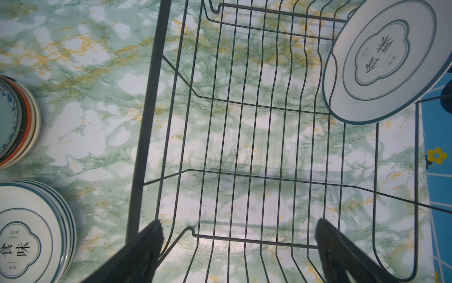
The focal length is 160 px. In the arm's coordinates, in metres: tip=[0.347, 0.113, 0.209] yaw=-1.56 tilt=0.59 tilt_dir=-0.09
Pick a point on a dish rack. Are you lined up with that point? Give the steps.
Dish rack: pixel (240, 189)
Spot straight below the gripper: (228, 182)
Gap right in the image ≈ 0.023 m
Gap up in the image ≈ -0.010 m
Image right, in the arm's axes = (cos(yaw), sin(yaw)) = (cos(-1.56), sin(-1.56)) = (0.011, -1.000)
Image up, in the arm's axes = (-sin(yaw), cos(yaw)) = (1.000, 0.011)
Move = gap right × image right + gap up × image up = 0.023 × (0.011, -1.000) + (-0.010) × (1.000, 0.011) = (-0.010, -0.023) m
Target = tip + move = (0.347, 0.113) + (-0.010, -0.023) = (0.337, 0.090) m
Length of the move = √((-0.010)² + (-0.023)²) = 0.025 m
Lined up (within 0.02 m)? 0.025 ≥ 0.02, so no
